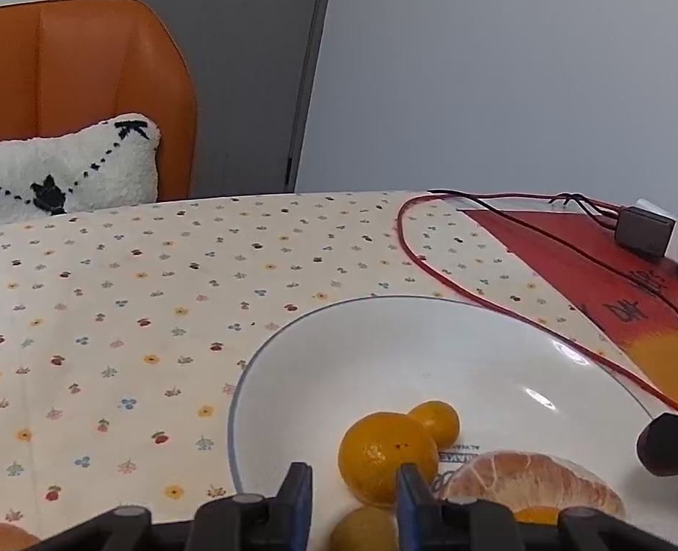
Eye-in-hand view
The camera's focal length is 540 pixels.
Find the real distance, not the image one, between the spot at x=365, y=540 and the white plate at x=248, y=400. [inches]

3 in

What's the distance between point x=171, y=371 and point x=180, y=166 in inches?

22 in

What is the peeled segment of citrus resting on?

a white plate

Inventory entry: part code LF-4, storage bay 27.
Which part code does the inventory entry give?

LF-4

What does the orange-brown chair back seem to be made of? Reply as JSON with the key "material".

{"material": "leather or faux leather"}

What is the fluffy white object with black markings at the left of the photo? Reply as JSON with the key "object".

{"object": "cushion"}

Estimate the camera's range to the white plate at x=248, y=400. [inches]

8 in

